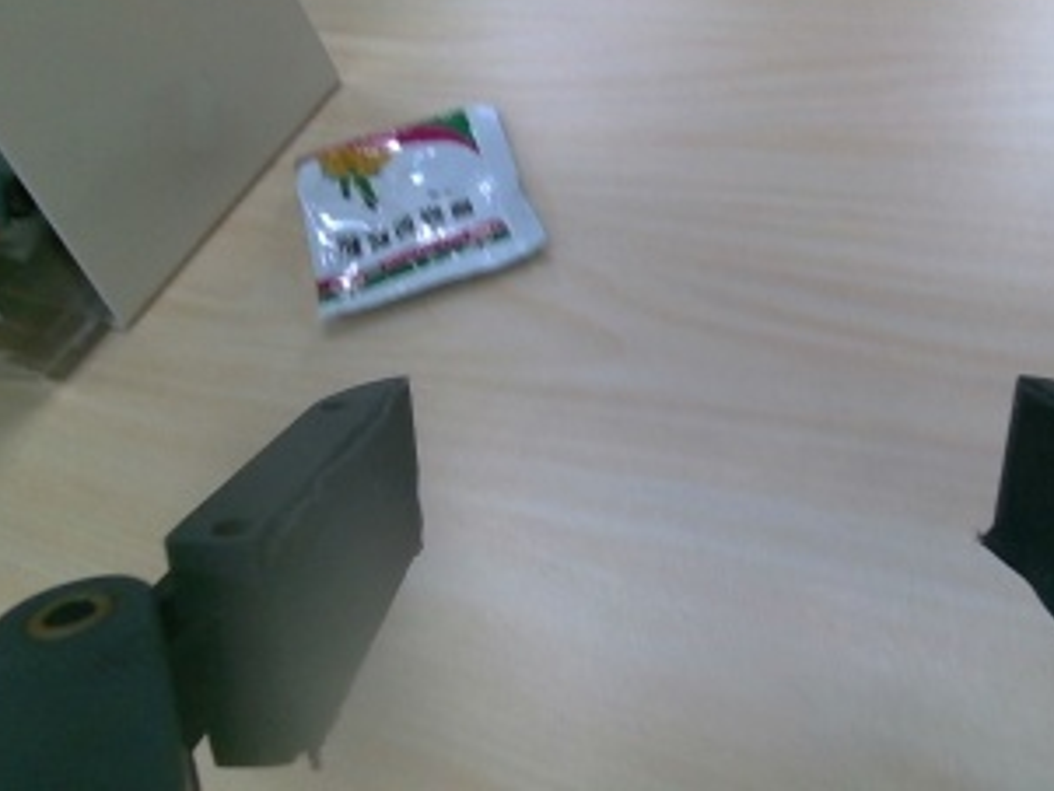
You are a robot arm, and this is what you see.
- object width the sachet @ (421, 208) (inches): 2.6
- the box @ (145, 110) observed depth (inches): 8.9
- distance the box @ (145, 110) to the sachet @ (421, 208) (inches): 3.4
